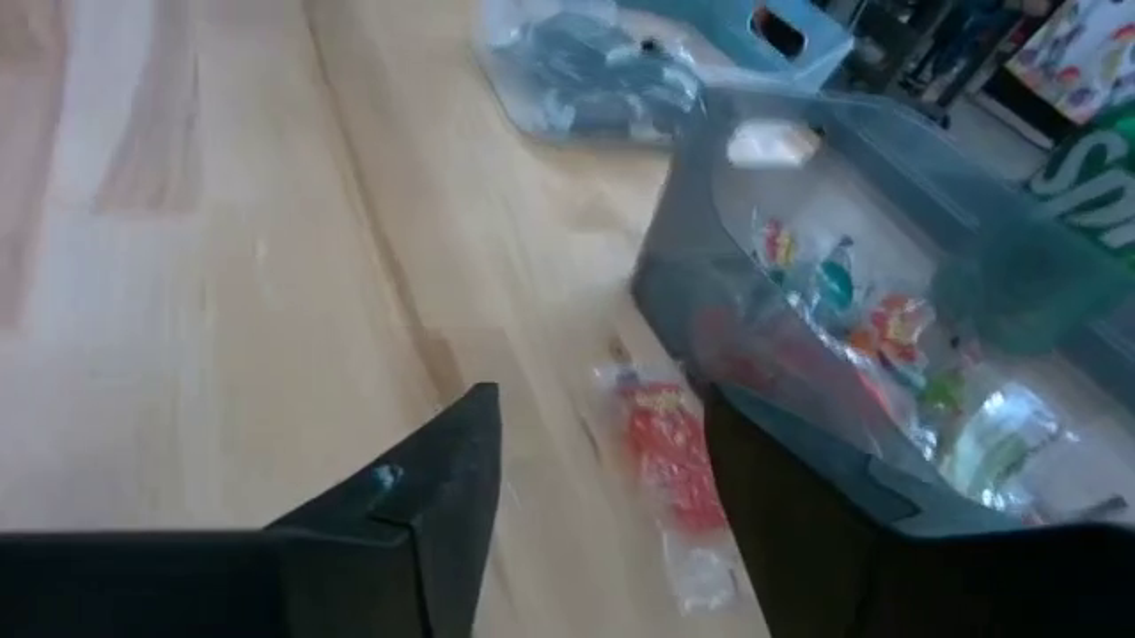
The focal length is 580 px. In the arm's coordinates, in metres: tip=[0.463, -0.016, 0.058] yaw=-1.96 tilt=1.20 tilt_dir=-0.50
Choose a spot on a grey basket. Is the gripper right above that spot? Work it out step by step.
Grey basket: pixel (834, 357)
Where the gripper would land: (538, 559)
Gap right in the picture ≈ 0.069 m
Gap up in the picture ≈ 0.041 m
Picture right, in the arm's axes = (cos(yaw), sin(yaw)) = (cos(-1.96), sin(-1.96)) = (-0.379, -0.925)
Picture up, in the arm's axes = (-sin(yaw), cos(yaw)) = (0.925, -0.379)
Move = gap right × picture right + gap up × picture up = 0.069 × (-0.379, -0.925) + 0.041 × (0.925, -0.379) = (0.012, -0.079) m
Goal = tip + move = (0.463, -0.016) + (0.012, -0.079) = (0.475, -0.095) m
Length of the move = √(0.012² + (-0.079)²) = 0.080 m
Lined up (within 0.02 m)? 0.080 ≥ 0.02, so no
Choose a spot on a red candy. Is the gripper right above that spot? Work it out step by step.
Red candy: pixel (673, 459)
Where the gripper would land: (538, 559)
Gap right in the picture ≈ 0.044 m
Gap up in the picture ≈ 0.038 m
Picture right, in the arm's axes = (cos(yaw), sin(yaw)) = (cos(-1.96), sin(-1.96)) = (-0.379, -0.925)
Picture up, in the arm's axes = (-sin(yaw), cos(yaw)) = (0.925, -0.379)
Move = gap right × picture right + gap up × picture up = 0.044 × (-0.379, -0.925) + 0.038 × (0.925, -0.379) = (0.018, -0.055) m
Goal = tip + move = (0.463, -0.016) + (0.018, -0.055) = (0.481, -0.071) m
Length of the move = √(0.018² + (-0.055)²) = 0.058 m
Lined up (within 0.02 m)? 0.058 ≥ 0.02, so no
